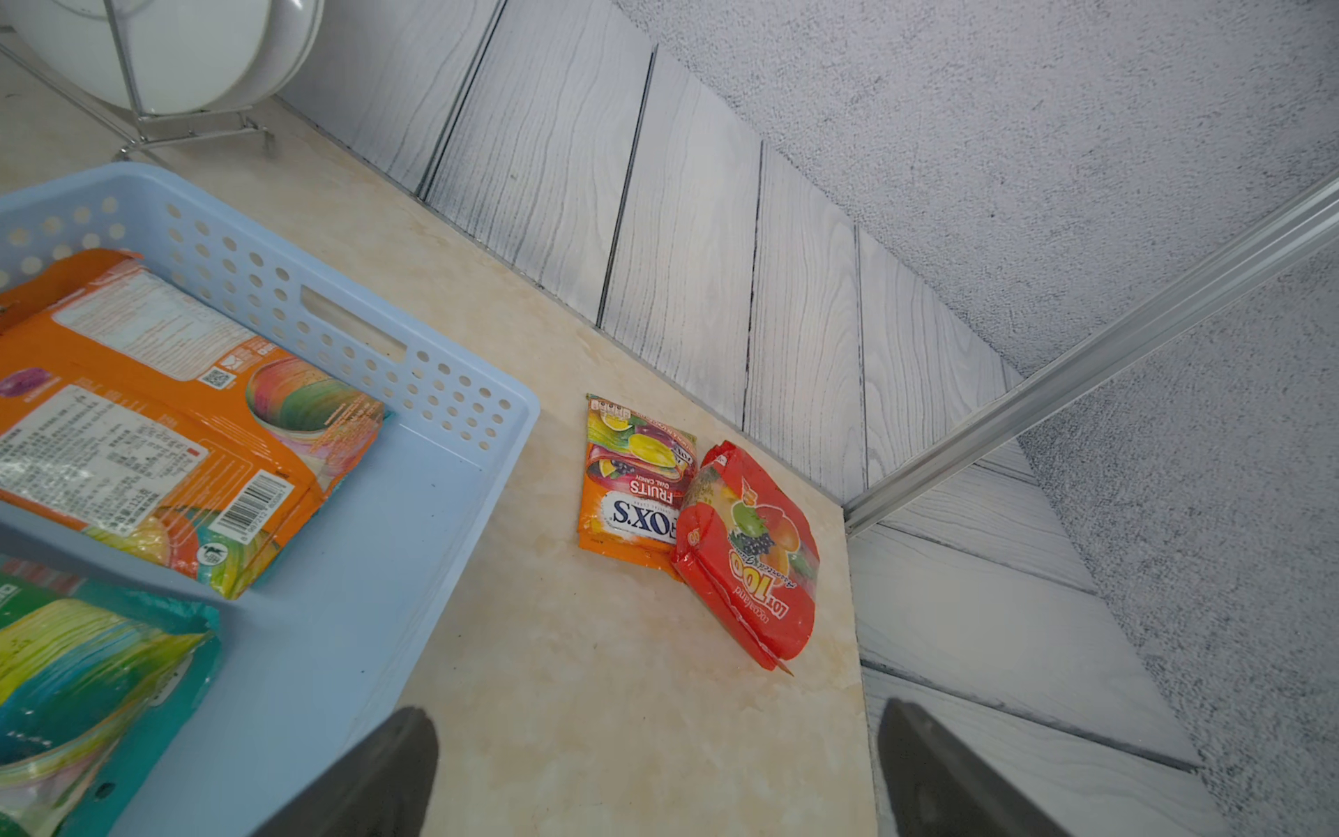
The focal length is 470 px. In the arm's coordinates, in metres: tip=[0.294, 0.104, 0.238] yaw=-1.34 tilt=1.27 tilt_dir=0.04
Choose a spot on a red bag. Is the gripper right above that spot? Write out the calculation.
Red bag: pixel (750, 558)
Spot straight below the gripper: (431, 832)
Gap right in the picture ≈ 0.187 m
Gap up in the picture ≈ 0.177 m
Picture right, in the arm's axes = (cos(yaw), sin(yaw)) = (cos(-1.34), sin(-1.34)) = (0.229, -0.973)
Picture up, in the arm's axes = (-sin(yaw), cos(yaw)) = (0.973, 0.229)
Move = gap right × picture right + gap up × picture up = 0.187 × (0.229, -0.973) + 0.177 × (0.973, 0.229) = (0.215, -0.141) m
New position = tip + move = (0.294, 0.104) + (0.215, -0.141) = (0.509, -0.037) m
Distance to move = √(0.215² + (-0.141)²) = 0.257 m
Lined up (within 0.02 m)? 0.257 ≥ 0.02, so no
